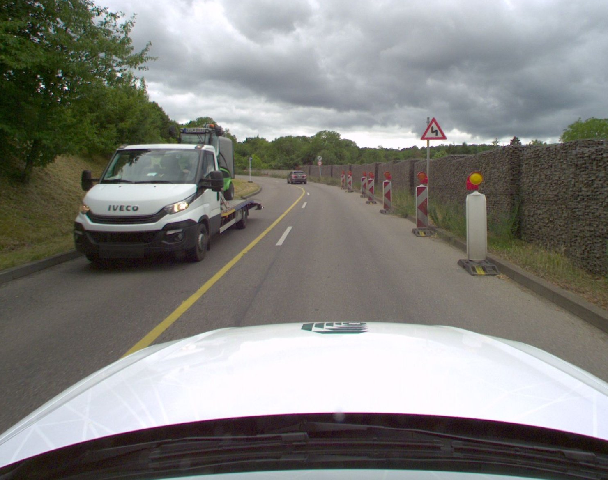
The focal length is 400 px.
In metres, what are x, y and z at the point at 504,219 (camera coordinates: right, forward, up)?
(3.93, 7.58, 0.39)

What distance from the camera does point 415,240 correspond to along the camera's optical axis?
887 cm

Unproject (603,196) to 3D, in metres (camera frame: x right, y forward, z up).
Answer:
(4.10, 5.16, 0.57)

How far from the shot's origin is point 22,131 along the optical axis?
9.23 m

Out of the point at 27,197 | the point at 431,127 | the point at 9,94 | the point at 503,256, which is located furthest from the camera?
the point at 431,127

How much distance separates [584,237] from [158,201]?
687 cm

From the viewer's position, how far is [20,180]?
10390 millimetres

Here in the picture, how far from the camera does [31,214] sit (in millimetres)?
9720

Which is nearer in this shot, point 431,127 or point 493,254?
point 493,254

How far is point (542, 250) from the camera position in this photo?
252 inches

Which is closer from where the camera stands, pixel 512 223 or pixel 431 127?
pixel 512 223

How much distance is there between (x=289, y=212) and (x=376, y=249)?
796cm

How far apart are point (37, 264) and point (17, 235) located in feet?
7.80

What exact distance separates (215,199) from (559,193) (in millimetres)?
6392

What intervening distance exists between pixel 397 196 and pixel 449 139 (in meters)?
4.04

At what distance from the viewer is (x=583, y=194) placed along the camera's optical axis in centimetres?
556

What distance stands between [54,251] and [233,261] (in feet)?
11.6

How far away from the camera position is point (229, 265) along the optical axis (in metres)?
7.04

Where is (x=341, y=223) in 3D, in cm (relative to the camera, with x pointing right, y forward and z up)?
(120, 1230, 53)

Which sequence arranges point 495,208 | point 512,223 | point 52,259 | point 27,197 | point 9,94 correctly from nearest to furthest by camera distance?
point 52,259 → point 512,223 → point 495,208 → point 9,94 → point 27,197

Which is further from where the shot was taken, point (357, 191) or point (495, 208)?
point (357, 191)

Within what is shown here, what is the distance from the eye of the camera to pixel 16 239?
341 inches

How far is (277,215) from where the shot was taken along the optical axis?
14.8m
